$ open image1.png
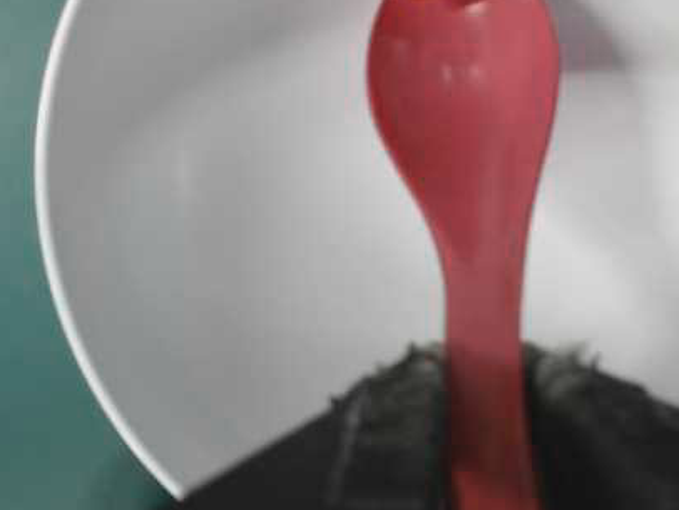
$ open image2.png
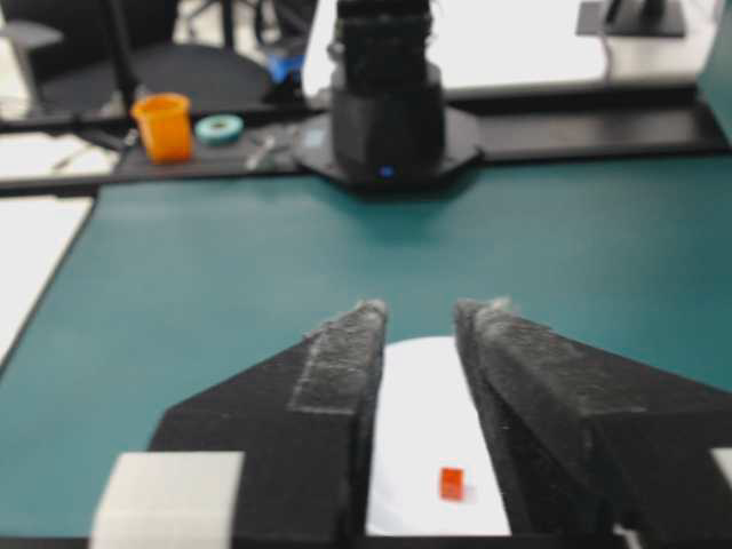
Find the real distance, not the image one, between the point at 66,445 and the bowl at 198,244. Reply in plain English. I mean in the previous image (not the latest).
~3.4 inches
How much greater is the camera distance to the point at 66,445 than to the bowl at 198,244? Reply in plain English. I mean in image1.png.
2.2 inches, approximately.
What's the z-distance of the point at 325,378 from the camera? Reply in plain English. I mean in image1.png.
Approximately 9.2 inches.
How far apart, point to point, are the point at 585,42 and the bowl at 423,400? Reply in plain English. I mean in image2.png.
30.4 inches or so.
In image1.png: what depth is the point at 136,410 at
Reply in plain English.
I'd estimate 8.1 inches.
